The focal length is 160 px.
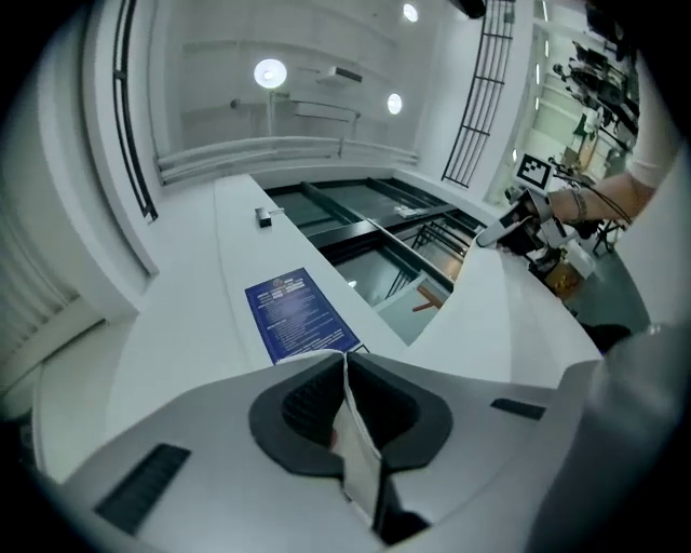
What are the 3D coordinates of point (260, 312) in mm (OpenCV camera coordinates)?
(-330, 156, 599)

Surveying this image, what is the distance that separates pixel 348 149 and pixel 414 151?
2.780 meters

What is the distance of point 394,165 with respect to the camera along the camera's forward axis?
158.15 inches

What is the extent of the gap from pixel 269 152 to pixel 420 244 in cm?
274.4

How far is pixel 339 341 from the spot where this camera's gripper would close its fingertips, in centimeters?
49.4

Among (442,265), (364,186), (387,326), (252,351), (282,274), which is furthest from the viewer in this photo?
(364,186)

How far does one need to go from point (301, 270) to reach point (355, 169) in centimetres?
340.9

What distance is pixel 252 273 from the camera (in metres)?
0.735

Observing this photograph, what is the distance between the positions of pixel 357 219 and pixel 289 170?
1.698 metres

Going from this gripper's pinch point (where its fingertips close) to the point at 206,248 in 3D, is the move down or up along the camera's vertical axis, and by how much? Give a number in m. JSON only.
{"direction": "up", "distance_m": 0.206}

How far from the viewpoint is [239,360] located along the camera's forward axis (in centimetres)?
46.5

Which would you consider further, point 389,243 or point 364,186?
point 364,186

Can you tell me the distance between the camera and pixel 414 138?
409.4 centimetres

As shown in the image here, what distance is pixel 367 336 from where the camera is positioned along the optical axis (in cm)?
59.3

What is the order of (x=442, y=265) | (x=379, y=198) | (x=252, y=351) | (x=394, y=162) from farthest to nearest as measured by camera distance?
1. (x=394, y=162)
2. (x=379, y=198)
3. (x=442, y=265)
4. (x=252, y=351)

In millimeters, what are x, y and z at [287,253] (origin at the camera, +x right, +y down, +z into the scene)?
(-311, -112, 872)

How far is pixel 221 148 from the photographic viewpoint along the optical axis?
5.609 feet

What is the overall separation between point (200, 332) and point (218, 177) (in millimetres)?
2631

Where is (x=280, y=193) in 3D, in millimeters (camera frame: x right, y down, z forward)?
(-1144, -1434, 2658)

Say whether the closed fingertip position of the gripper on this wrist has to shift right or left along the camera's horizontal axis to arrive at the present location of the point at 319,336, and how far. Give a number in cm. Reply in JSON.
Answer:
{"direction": "left", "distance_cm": 9.8}

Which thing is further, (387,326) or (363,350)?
(387,326)

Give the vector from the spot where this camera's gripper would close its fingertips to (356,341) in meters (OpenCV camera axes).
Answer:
(0.039, 0.197, 0.461)

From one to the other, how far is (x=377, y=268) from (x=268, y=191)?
2297 millimetres

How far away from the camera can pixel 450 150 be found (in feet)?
11.432

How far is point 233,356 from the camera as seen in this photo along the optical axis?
1.539 ft

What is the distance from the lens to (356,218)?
1.925m

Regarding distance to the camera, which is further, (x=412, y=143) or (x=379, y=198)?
(x=412, y=143)
